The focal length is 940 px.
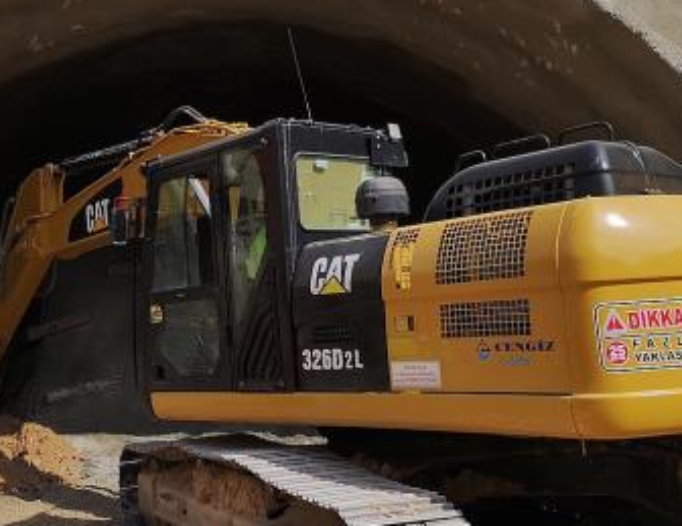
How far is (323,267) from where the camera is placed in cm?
469

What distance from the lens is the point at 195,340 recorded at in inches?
222

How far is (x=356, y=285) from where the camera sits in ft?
14.8

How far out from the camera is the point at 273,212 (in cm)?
494

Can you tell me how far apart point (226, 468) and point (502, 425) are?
190cm

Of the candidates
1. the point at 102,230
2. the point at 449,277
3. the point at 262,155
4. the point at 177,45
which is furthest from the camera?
the point at 177,45

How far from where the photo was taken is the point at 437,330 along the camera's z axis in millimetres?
4091

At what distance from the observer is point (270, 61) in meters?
11.5

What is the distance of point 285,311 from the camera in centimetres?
491

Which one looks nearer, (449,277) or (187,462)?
(449,277)

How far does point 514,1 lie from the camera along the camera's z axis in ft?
27.9

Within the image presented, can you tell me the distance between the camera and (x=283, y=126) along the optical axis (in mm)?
4955

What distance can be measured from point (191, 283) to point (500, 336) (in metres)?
2.37

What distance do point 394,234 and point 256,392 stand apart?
132 centimetres

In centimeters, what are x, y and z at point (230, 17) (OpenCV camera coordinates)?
(-121, -268, 1004)

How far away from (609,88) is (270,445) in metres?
4.99

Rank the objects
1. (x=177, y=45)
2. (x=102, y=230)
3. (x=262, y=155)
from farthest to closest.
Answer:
1. (x=177, y=45)
2. (x=102, y=230)
3. (x=262, y=155)

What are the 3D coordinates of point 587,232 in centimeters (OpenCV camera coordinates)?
(92, -12, 352)

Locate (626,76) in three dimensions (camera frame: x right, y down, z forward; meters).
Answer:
(2.55, -1.68, 8.39)

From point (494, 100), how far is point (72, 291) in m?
5.80

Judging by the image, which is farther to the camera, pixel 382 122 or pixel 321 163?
pixel 382 122

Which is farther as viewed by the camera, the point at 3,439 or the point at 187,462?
the point at 3,439

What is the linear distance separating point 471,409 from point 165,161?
2712 millimetres
